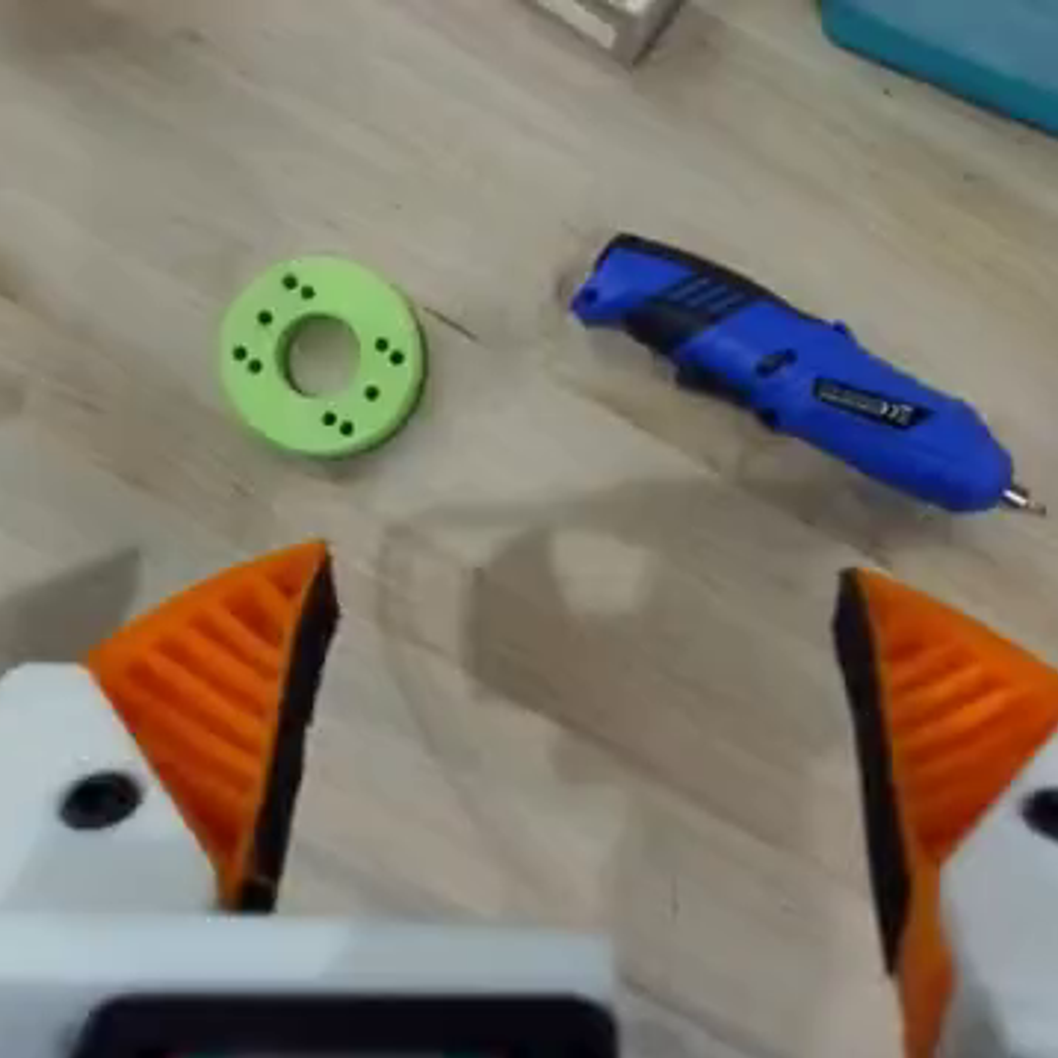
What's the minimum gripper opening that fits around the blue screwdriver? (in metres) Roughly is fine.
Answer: 0.05 m
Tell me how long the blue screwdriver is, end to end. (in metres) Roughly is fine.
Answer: 0.20 m
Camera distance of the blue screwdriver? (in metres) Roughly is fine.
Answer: 0.46 m
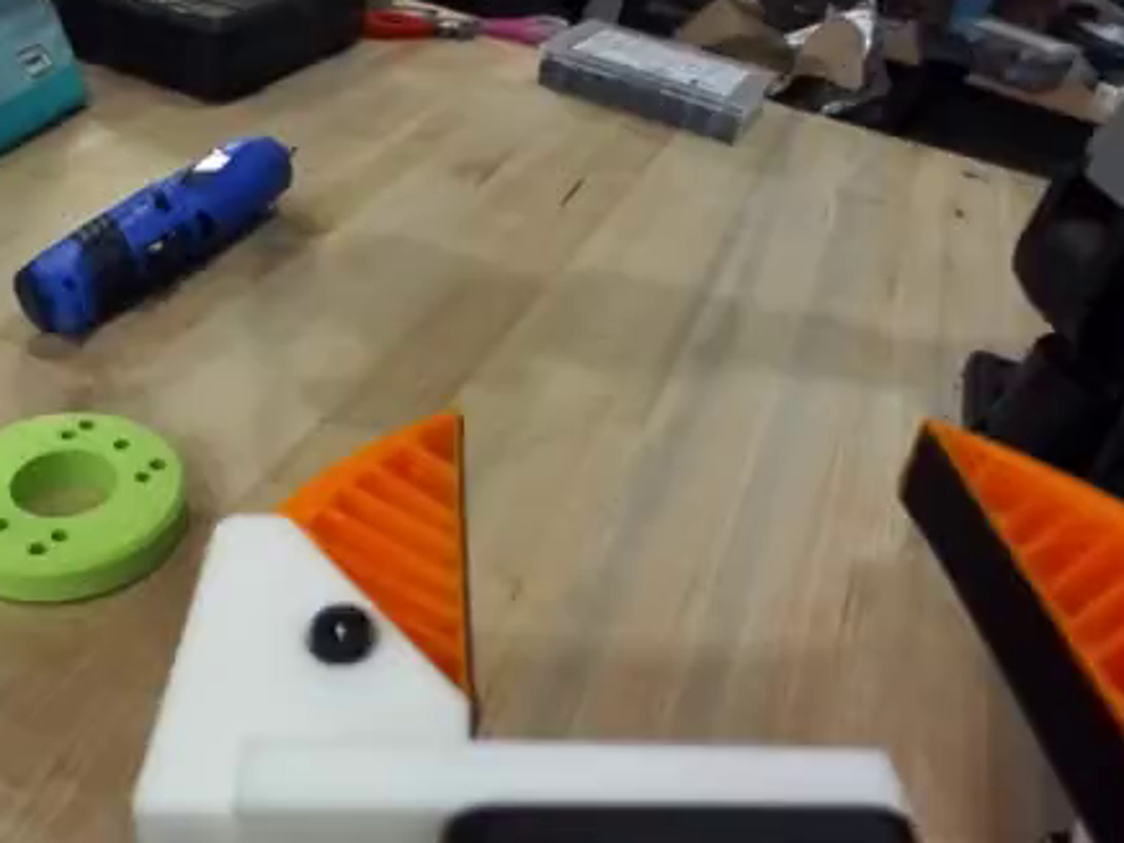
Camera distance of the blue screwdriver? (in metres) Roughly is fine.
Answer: 0.48 m
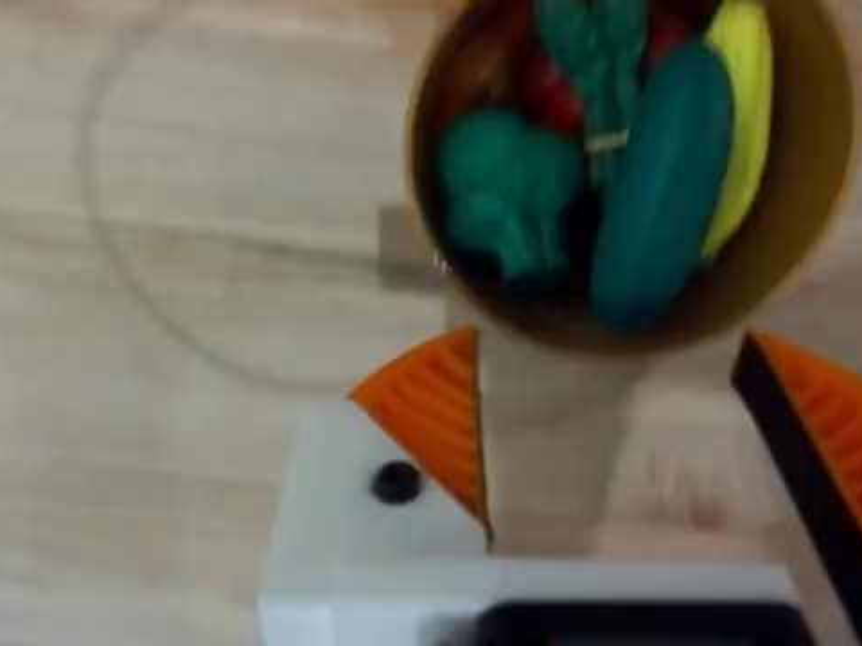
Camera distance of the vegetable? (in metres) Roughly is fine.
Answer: 0.18 m
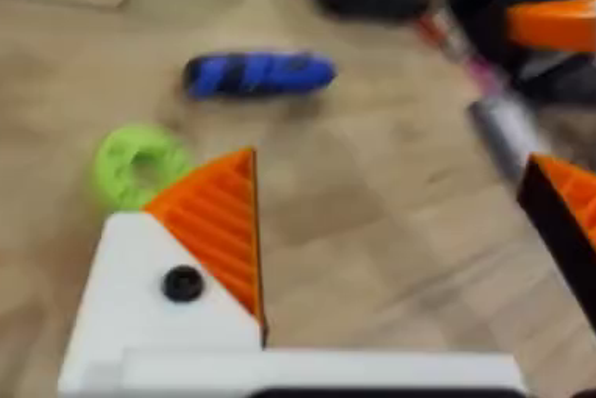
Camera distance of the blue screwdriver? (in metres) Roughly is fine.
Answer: 0.59 m
